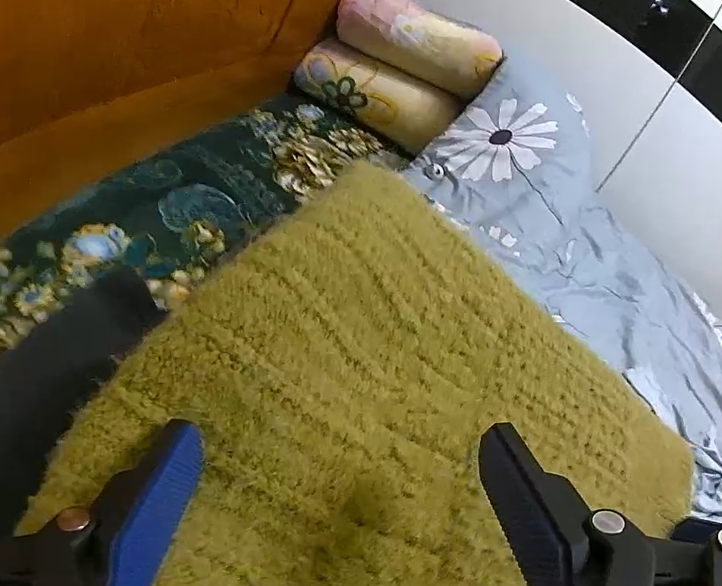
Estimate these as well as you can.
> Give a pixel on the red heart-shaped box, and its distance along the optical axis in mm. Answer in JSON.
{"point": null, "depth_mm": null}
